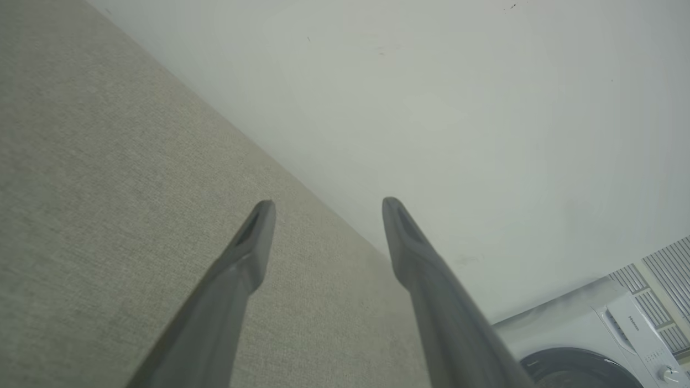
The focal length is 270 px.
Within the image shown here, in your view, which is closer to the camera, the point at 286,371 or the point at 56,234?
the point at 56,234

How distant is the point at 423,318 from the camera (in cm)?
6.9

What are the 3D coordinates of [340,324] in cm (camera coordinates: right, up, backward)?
(-0.5, -15.3, -32.2)

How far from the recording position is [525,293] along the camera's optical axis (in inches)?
43.09

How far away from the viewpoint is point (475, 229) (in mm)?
845

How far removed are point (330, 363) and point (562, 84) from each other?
740 mm

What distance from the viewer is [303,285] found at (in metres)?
0.308

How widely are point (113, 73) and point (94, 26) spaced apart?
86mm

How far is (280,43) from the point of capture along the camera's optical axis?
1.636ft

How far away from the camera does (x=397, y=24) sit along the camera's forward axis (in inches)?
19.72

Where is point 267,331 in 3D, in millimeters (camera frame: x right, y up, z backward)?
(-67, -119, -235)

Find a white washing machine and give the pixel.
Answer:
(597,339)

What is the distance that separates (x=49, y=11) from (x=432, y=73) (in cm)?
57.8

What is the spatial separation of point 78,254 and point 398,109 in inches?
22.31

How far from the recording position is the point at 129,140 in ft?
0.760

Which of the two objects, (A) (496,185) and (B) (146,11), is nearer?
(B) (146,11)

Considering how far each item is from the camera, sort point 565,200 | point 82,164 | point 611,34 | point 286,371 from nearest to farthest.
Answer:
1. point 82,164
2. point 286,371
3. point 611,34
4. point 565,200

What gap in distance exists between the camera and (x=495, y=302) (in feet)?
3.630
